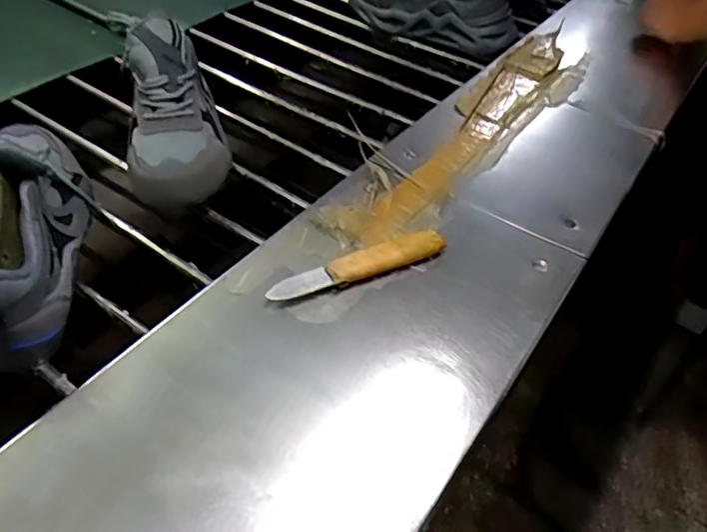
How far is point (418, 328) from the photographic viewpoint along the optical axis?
455 millimetres

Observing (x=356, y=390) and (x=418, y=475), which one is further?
(x=356, y=390)

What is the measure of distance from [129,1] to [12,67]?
26.4cm

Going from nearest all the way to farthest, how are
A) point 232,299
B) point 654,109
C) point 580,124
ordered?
point 232,299, point 580,124, point 654,109

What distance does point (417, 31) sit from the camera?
89.1cm

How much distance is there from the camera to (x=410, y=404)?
40.7 centimetres

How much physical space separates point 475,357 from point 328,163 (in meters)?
0.310

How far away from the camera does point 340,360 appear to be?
432 millimetres

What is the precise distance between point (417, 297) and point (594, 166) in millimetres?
311

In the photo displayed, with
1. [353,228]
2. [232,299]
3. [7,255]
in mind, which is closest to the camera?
[7,255]

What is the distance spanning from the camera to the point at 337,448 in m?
0.379

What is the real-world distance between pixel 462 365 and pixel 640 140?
0.398 metres

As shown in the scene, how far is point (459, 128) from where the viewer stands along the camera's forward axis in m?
0.662

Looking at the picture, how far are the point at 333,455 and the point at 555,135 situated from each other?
46.8 cm

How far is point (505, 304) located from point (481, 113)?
11.72 inches

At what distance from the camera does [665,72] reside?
91.3 cm

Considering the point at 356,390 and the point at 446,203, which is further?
the point at 446,203

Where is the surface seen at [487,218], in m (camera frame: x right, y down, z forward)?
(0.126, -0.045, 0.557)

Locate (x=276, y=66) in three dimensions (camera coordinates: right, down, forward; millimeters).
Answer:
(-108, -278, 825)

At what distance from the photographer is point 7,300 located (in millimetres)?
394

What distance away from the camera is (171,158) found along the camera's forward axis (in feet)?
1.805

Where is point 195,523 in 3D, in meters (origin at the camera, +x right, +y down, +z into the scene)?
(-0.091, 0.148, 0.342)

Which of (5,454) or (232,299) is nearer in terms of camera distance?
(5,454)
